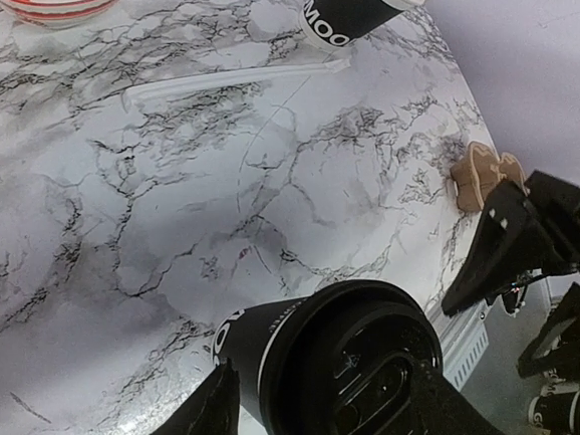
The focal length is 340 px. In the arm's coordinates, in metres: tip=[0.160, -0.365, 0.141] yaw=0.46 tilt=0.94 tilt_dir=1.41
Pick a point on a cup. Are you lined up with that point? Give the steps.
Cup: at (353, 1)
Where the gripper would land if lowered vertically: (303, 374)
Error right in the image ~ 0.085 m
Error up in the image ~ 0.271 m
Image right, in the arm's axes = (cos(yaw), sin(yaw)) = (cos(0.46), sin(0.46)) = (0.896, 0.444)
Image up, in the arm's axes = (-sin(yaw), cos(yaw)) = (-0.444, 0.896)
Move = error right * image right + error up * image up = 0.085 * (0.896, 0.444) + 0.271 * (-0.444, 0.896) = (-0.044, 0.281) m
Target = tip + move = (0.160, -0.365) + (-0.044, 0.281) = (0.116, -0.084) m
Length of the move = sqrt((-0.044)**2 + 0.281**2) = 0.284 m
Lined up (within 0.02 m)? 0.284 >= 0.02, so no
